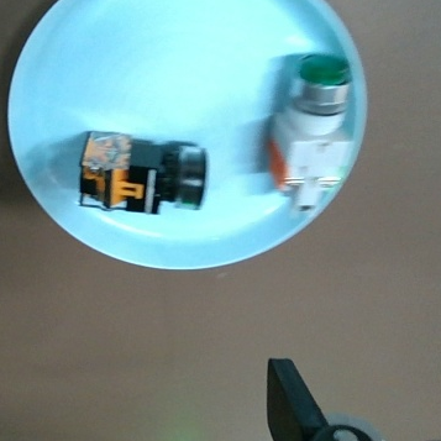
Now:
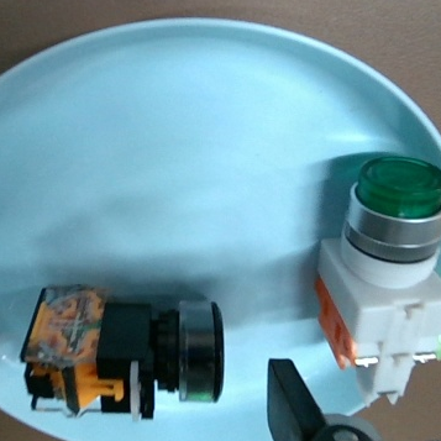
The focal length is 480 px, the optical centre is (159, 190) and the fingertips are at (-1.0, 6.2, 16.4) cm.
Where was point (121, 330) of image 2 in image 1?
[143, 155]
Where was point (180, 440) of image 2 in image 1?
[170, 255]
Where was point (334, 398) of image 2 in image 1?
[274, 230]
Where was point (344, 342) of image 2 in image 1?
[282, 172]
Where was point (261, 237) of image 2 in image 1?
[235, 107]
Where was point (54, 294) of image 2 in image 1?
[97, 135]
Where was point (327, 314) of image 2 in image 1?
[274, 160]
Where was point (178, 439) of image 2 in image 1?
[169, 253]
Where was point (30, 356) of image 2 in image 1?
[85, 162]
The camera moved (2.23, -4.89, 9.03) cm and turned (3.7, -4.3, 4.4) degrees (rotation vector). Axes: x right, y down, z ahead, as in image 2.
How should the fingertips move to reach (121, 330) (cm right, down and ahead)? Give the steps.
In image 1: (143, 155)
Lens distortion: small
Without the rotation = (143, 155) rotated by (-3.7, 4.3, -4.4) degrees = (178, 186)
Parallax in y = 186 - 330 = -144 px
Pixels from centre = 186 - 190 = -4 px
Depth = (focal length × move down - pixels from centre × move ahead) / parallax = (480 × (-4.89) - (-4) × 9.03) / (-144) = (-2347.2 - (-36.12)) / (-144) = -2311.08 / (-144) = 16.0 cm
Right of the camera = (x - centre x) × depth / focal length = (121 - 159) × 16.0 / 480 = -1.3 cm
Down from the camera = (y - centre y) × depth / focal length = (330 - 190) × 16.0 / 480 = 4.7 cm
Offset = (right, down, depth) - fingertips = (-1.3, 4.7, 16.0) - (-1.0, 6.2, 16.4) = (-0.3, -1.5, -0.4) cm
If I closed now, would that point be between the fingertips? maybe
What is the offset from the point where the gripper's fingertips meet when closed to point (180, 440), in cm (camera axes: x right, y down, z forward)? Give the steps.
In image 1: (170, 255)
Lens distortion: small
Without the rotation = (170, 255) rotated by (-3.7, 4.3, -4.4) degrees = (213, 285)
Parallax in y = 285 - 440 = -155 px
Pixels from centre = 285 - 190 = 95 px
Depth = (focal length × move down - pixels from centre × move ahead) / parallax = (480 × (-4.89) - 95 × 9.03) / (-155) = (-2347.2 - 857.85) / (-155) = -3205.05 / (-155) = 20.7 cm
Right of the camera = (x - centre x) × depth / focal length = (180 - 159) × 20.7 / 480 = 0.9 cm
Down from the camera = (y - centre y) × depth / focal length = (440 - 190) × 20.7 / 480 = 10.8 cm
Offset = (right, down, depth) - fingertips = (0.9, 10.8, 20.7) - (-1.0, 6.2, 16.4) = (1.9, 4.6, 4.3) cm
If I closed now, would that point be between the fingertips? no
